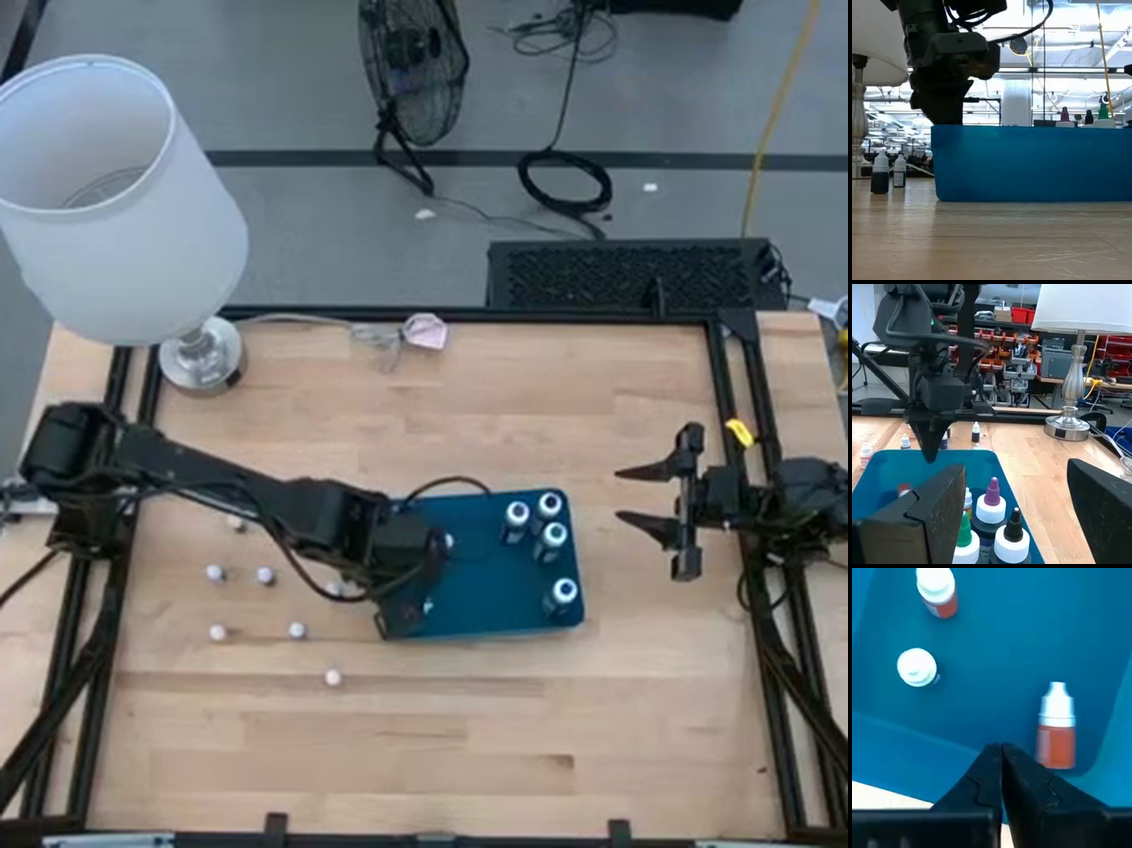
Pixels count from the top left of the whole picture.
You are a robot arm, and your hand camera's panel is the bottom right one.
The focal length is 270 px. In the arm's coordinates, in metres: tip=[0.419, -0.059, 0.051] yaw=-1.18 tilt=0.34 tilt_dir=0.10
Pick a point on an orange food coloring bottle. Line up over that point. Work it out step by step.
Orange food coloring bottle: pixel (1055, 730)
Going straight down, the gripper lands at: (981, 733)
Error right in the picture ~ 0.042 m
Error up in the picture ~ 0.002 m
Picture right, in the arm's axes = (cos(yaw), sin(yaw)) = (cos(-1.18), sin(-1.18)) = (0.381, -0.925)
Picture up, in the arm's axes = (-sin(yaw), cos(yaw)) = (0.925, 0.381)
Move = error right * picture right + error up * picture up = 0.042 * (0.381, -0.925) + 0.002 * (0.925, 0.381) = (0.018, -0.038) m
Goal = tip + move = (0.419, -0.059) + (0.018, -0.038) = (0.437, -0.097) m
Distance to move = sqrt(0.018**2 + (-0.038)**2) = 0.042 m
Lined up to begin with (within 0.02 m)? 0.042 >= 0.02, so no
